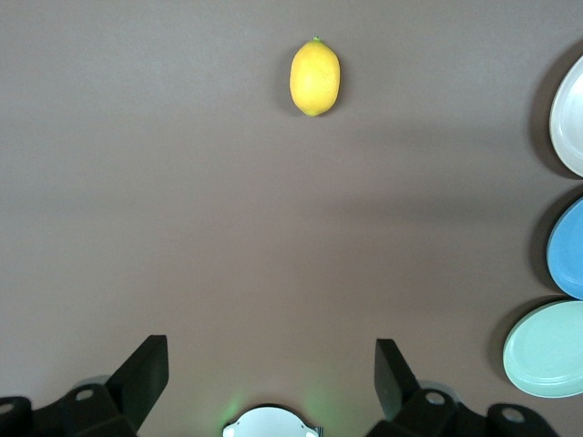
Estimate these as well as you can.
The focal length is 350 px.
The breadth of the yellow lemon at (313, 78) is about 63 millimeters.
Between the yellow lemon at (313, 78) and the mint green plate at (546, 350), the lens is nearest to the yellow lemon.
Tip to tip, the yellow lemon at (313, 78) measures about 94 millimeters.
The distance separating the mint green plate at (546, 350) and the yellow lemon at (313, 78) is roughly 599 millimeters.
